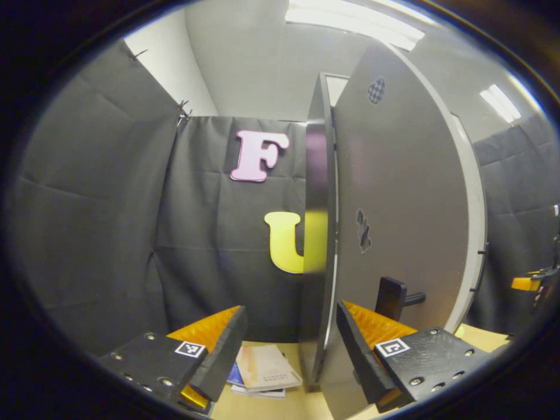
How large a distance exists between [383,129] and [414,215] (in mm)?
128

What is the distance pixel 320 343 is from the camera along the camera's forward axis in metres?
0.291

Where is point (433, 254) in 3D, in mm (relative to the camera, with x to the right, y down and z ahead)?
(124, 41, 109)

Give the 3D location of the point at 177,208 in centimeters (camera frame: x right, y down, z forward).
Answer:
(-45.0, -0.9, 72.7)

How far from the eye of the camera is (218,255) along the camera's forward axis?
2.394 feet

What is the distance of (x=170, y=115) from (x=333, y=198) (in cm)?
100.3

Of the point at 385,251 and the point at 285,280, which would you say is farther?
the point at 285,280

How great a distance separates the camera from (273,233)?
0.799 meters

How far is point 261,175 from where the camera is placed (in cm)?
87.3

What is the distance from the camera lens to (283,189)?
2.851ft

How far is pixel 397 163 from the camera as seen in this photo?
0.547ft

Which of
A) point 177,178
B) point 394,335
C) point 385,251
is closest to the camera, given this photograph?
point 394,335

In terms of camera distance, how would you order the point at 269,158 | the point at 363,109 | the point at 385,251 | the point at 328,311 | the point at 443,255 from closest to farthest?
the point at 443,255, the point at 385,251, the point at 363,109, the point at 328,311, the point at 269,158

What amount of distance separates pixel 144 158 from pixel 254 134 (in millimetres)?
563

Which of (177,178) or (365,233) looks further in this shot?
(177,178)

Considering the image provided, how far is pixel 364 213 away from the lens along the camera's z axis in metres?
0.243

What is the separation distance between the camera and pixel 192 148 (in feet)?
2.716

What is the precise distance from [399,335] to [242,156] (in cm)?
93.4

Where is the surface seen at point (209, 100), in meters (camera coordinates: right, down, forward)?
(-0.879, -1.521, 1.796)

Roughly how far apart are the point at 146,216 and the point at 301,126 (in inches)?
36.39

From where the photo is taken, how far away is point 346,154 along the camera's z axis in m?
0.307

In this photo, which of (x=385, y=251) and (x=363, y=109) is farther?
(x=363, y=109)

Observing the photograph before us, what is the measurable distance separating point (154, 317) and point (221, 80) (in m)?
2.461
